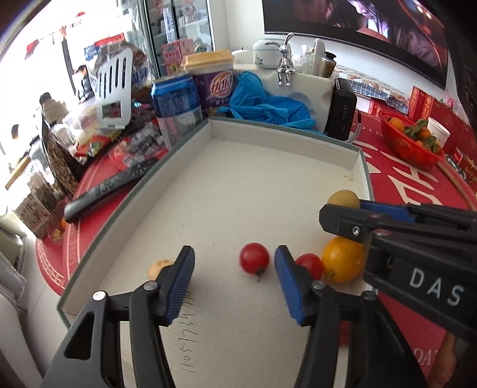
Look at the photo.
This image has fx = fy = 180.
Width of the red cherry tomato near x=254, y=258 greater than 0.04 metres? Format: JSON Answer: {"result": false}
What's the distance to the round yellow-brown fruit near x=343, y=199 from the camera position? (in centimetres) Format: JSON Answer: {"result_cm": 11.0}
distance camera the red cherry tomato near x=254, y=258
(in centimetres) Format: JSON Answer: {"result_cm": 11.8}
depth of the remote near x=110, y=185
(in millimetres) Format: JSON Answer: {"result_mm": 194}
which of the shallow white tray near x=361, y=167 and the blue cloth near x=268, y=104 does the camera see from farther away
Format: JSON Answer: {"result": "blue cloth"}
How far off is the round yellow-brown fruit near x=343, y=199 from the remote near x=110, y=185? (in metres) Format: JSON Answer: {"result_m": 0.247}
